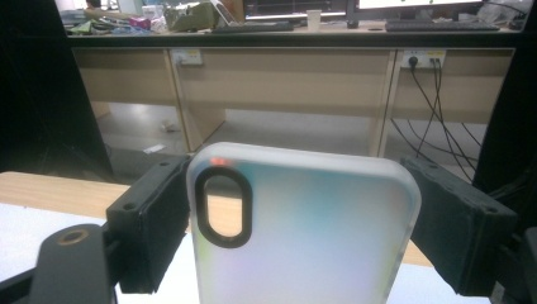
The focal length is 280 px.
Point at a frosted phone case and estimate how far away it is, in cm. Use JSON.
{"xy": [332, 212], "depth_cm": 8.1}
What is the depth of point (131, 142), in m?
2.038
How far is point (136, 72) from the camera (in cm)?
162.9
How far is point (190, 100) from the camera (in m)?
1.671
